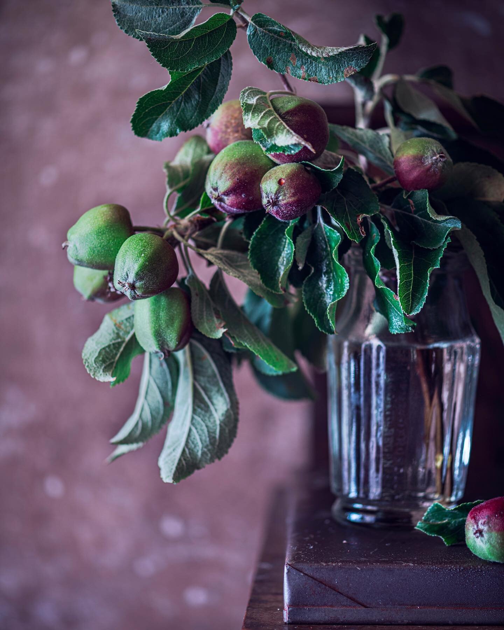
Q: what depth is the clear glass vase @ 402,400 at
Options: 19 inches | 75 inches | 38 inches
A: 19 inches
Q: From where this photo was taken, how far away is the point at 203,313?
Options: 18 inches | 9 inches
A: 18 inches
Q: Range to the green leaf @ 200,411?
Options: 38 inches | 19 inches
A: 19 inches
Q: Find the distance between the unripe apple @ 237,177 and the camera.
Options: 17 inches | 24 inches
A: 17 inches
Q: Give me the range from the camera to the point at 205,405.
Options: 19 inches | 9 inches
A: 19 inches
